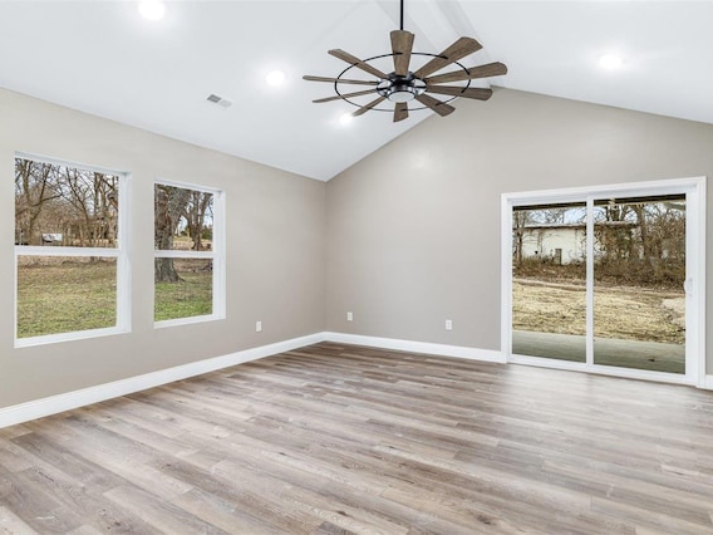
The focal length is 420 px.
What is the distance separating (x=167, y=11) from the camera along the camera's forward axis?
9.26 ft

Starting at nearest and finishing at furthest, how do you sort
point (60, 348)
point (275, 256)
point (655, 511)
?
point (655, 511), point (60, 348), point (275, 256)

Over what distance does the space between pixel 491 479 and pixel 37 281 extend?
370cm

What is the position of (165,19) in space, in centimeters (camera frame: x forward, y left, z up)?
(288, 133, 172)

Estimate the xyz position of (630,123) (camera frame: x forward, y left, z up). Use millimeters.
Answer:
(4491, -2867, 1505)

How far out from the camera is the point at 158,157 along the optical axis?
13.6 ft

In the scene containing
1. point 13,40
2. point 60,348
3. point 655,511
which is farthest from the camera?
point 60,348

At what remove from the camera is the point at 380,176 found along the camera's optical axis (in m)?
6.00

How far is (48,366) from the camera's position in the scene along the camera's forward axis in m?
3.32

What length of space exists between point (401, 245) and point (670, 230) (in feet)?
9.84

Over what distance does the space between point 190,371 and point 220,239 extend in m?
1.53

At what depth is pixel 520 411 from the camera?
352 cm

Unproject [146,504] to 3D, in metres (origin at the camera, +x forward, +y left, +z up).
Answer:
(2.12, 1.08, -1.21)

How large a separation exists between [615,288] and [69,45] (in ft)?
18.2

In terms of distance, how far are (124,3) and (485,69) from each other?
7.66 feet

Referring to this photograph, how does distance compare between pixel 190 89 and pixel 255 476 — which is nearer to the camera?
pixel 255 476

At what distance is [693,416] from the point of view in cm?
345

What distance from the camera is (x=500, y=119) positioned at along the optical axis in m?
5.17

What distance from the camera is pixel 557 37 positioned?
3338 mm

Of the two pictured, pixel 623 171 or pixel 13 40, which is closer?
pixel 13 40

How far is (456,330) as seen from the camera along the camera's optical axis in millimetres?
5467

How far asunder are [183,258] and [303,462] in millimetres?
2832

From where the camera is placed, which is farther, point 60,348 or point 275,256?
point 275,256
